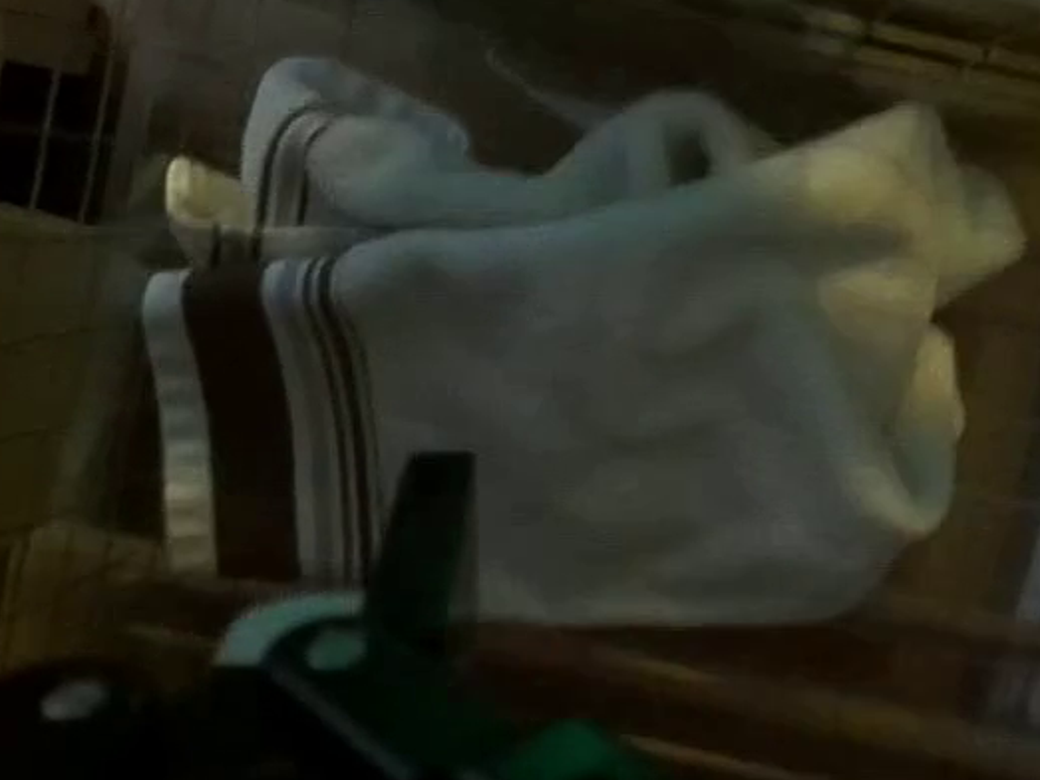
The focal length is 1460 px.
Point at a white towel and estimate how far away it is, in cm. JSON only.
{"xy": [631, 319], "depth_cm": 49.3}
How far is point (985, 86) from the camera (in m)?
0.499
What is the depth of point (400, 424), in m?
0.520
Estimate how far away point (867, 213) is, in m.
0.482
